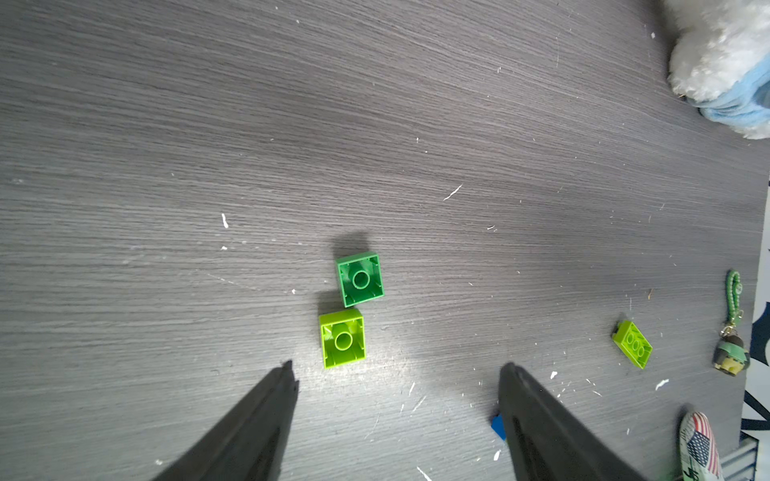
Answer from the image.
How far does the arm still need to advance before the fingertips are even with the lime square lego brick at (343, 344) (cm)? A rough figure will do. around 8 cm
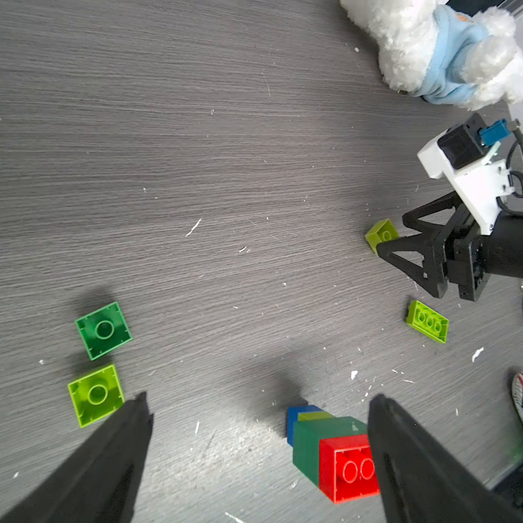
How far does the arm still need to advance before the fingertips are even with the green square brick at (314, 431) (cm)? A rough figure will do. around 9 cm
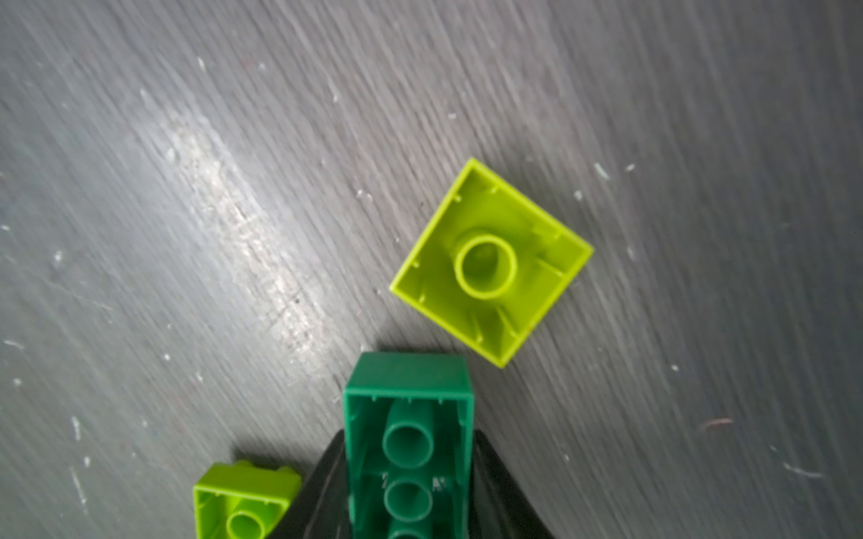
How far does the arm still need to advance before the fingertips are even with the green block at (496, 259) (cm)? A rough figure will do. around 1 cm
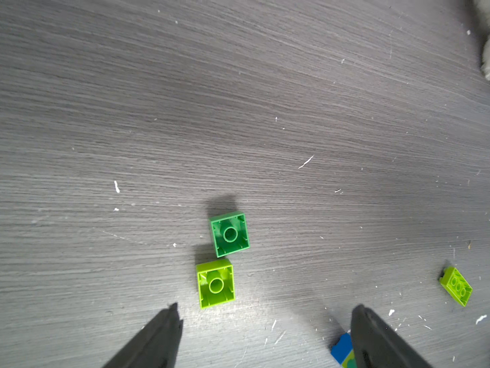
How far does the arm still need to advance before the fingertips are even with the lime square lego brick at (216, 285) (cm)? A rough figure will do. around 9 cm
